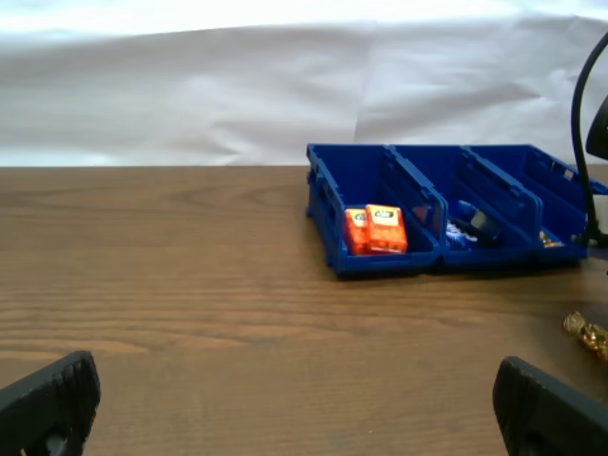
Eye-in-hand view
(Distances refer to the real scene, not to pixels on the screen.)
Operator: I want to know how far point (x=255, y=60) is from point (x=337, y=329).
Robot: My estimate is 36.9 cm.
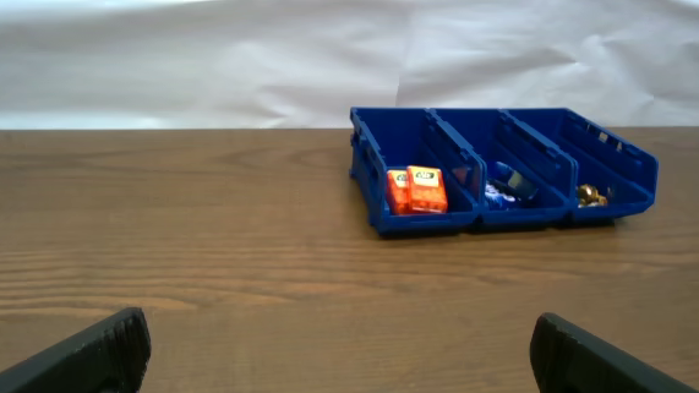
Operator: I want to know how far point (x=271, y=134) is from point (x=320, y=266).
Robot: My estimate is 29.2 cm.
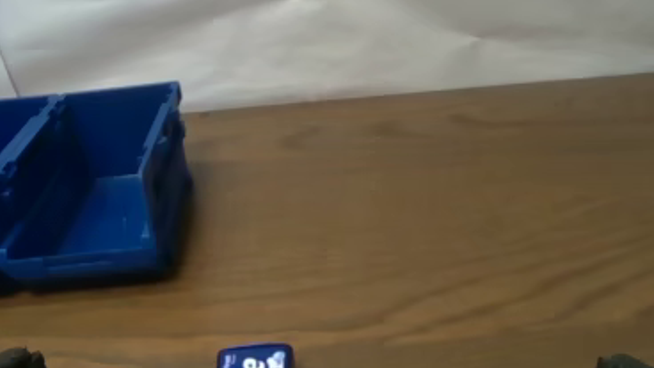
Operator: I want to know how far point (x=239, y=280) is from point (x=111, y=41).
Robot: My estimate is 30.8 cm.
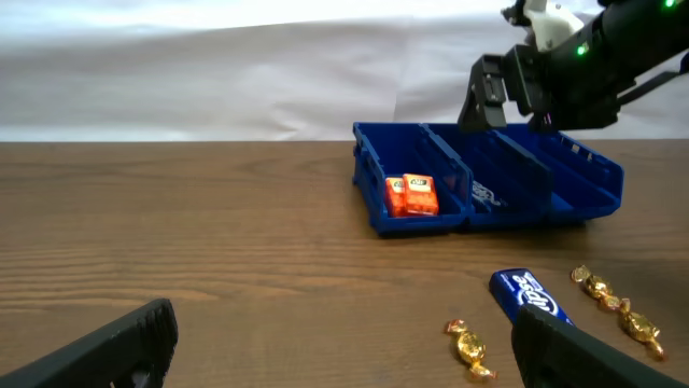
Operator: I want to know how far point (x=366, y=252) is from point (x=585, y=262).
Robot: My estimate is 24.2 cm.
